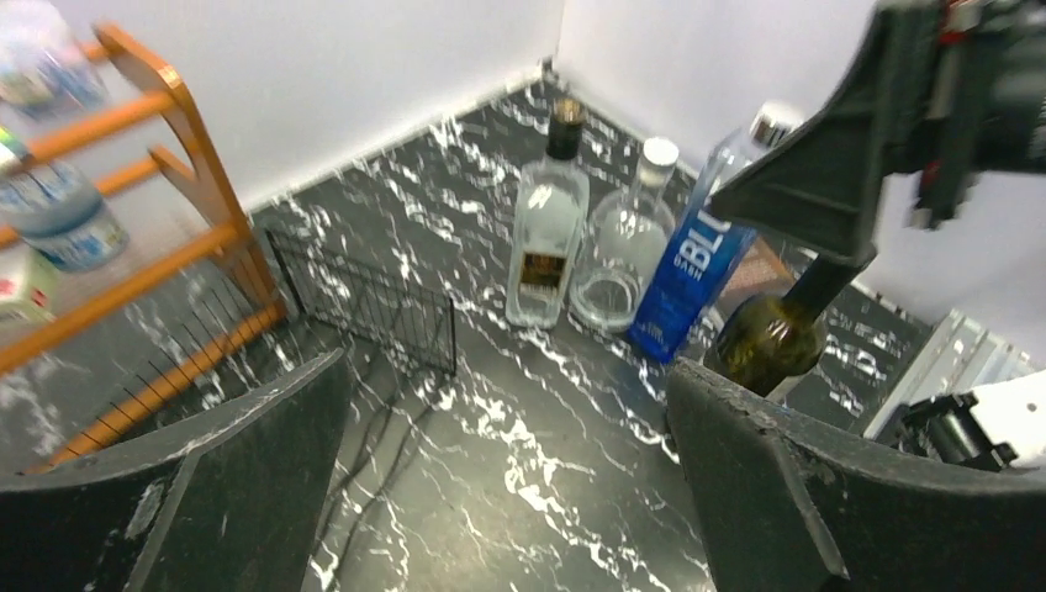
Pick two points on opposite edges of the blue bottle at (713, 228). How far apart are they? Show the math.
Actual size ≈ 6.4 cm
Endpoints: (682, 214), (750, 245)
Size in the image = √((750 - 682)² + (245 - 214)²) = 75 px
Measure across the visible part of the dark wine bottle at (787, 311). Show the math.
Actual size ≈ 5.9 cm
Endpoints: (760, 293), (826, 337)
Size in the image = √((826 - 760)² + (337 - 293)²) = 79 px
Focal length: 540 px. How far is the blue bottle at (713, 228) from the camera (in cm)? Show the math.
Depth = focal length · actual size / size in the image = 540 · 6.4 / 75 = 46.1 cm
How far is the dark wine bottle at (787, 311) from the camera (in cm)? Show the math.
Depth = focal length · actual size / size in the image = 540 · 5.9 / 79 = 40.3 cm
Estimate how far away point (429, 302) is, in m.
0.65
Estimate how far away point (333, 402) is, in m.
0.14
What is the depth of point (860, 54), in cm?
19.1
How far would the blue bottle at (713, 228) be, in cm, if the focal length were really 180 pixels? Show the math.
Depth = focal length · actual size / size in the image = 180 · 6.4 / 75 = 15.4 cm
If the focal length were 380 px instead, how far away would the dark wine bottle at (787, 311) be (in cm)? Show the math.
Depth = focal length · actual size / size in the image = 380 · 5.9 / 79 = 28.4 cm
